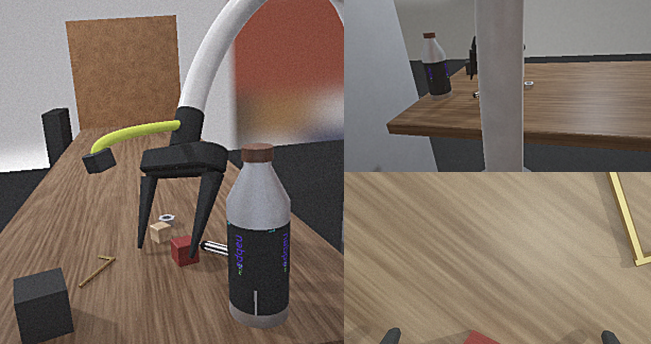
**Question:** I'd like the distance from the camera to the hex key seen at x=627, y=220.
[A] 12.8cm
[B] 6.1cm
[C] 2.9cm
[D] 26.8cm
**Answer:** A

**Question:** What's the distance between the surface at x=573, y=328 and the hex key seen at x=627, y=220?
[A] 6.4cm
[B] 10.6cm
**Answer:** A

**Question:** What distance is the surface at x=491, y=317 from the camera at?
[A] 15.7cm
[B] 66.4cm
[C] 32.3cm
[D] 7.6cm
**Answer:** A

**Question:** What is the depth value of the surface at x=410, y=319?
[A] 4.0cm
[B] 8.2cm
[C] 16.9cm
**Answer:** C

